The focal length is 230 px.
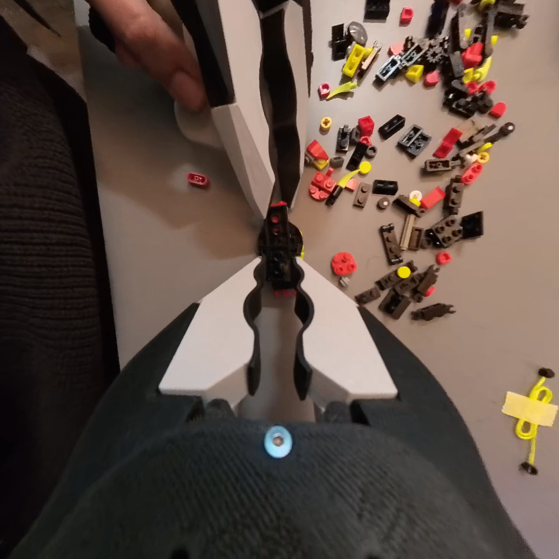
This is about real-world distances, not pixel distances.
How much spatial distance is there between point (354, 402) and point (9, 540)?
24.6cm

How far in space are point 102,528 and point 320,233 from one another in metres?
0.164

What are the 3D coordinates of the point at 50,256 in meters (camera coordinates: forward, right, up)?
(0.143, -0.140, 0.014)

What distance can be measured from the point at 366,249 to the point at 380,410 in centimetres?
13.0

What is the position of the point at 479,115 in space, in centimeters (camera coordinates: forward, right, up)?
(16.3, 13.9, 11.4)

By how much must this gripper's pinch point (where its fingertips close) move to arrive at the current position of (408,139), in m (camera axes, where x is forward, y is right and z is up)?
(0.011, 0.090, 0.083)

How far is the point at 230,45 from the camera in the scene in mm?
92

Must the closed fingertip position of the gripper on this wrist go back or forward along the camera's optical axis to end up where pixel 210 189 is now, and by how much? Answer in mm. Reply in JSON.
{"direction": "forward", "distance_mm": 24}

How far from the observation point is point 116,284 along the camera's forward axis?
0.183 m

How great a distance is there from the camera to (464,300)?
167 mm

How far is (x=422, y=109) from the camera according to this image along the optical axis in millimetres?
165

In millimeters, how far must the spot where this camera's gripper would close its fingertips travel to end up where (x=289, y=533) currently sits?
127

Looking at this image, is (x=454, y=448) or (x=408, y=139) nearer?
(x=454, y=448)

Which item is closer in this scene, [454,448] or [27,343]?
[454,448]

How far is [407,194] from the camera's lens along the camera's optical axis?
0.168 m

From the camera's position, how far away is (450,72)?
0.158 m

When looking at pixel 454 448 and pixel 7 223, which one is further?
pixel 7 223

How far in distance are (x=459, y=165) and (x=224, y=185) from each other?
6.58 inches

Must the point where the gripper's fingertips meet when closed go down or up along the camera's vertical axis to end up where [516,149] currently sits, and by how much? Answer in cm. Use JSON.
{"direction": "up", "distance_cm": 7.5}

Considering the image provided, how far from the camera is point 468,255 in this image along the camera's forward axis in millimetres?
166

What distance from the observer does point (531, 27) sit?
0.520 ft

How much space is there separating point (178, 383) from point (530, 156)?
250 mm

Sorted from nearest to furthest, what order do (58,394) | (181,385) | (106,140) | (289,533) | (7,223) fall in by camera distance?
(289,533), (181,385), (7,223), (58,394), (106,140)

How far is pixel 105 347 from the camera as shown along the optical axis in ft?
0.604

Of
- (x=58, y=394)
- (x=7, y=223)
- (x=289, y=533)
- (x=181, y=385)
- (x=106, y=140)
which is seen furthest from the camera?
(x=106, y=140)

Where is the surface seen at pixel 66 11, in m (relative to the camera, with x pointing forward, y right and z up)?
(0.861, -0.782, 0.983)

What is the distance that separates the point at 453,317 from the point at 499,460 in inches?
4.22
